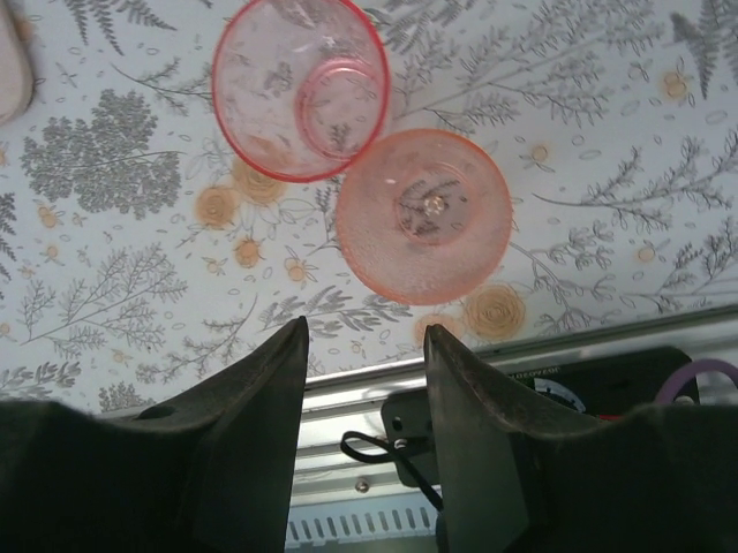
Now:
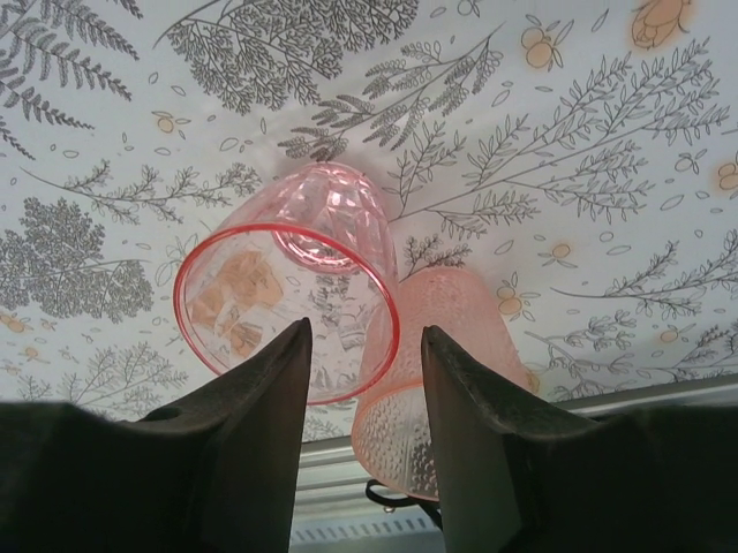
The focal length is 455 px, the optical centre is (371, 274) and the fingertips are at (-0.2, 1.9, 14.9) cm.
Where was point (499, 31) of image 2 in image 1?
out of view
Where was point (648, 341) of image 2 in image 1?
[627, 260]
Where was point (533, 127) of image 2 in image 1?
[512, 37]
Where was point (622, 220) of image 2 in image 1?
[589, 124]
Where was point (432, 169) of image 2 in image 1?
[432, 72]
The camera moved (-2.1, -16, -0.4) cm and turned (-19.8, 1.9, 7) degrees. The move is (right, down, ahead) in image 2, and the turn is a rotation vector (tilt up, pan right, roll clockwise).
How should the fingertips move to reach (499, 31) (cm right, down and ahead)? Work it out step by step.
Match in image 1: out of view, so can't triangulate
Depth by eye ≈ 18.5 cm
Right of the camera ≈ 5.3 cm
Down from the camera ≈ -10.0 cm
Offset = (right, down, depth) - fingertips = (5.3, -10.0, 18.5) - (-0.2, 1.9, 14.9) = (5.5, -11.9, 3.6) cm
Would closing now pinch that exact spot? no
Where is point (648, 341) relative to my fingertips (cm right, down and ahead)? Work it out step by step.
Match in image 1: (627, 260)
Lens distortion: small
Corrected for the turn = (627, 260) rotated by (19.8, -1.9, -7) degrees = (615, 63)
Disparity in y = 63 - 341 = -278 px
Pixels from centre = 63 - 274 = -211 px
Depth = (focal length * move down - pixels from centre * move ahead) / disparity = (455 * (-16) - (-211) * (-0.4)) / (-278) = (-7280 - 84.4) / (-278) = -7364.4 / (-278) = 26.5 cm
Right of the camera ≈ 16.3 cm
Down from the camera ≈ 3.9 cm
Offset = (right, down, depth) - fingertips = (16.3, 3.9, 26.5) - (-0.2, 1.9, 14.9) = (16.5, 2.0, 11.6) cm
Would closing now pinch that exact spot? no
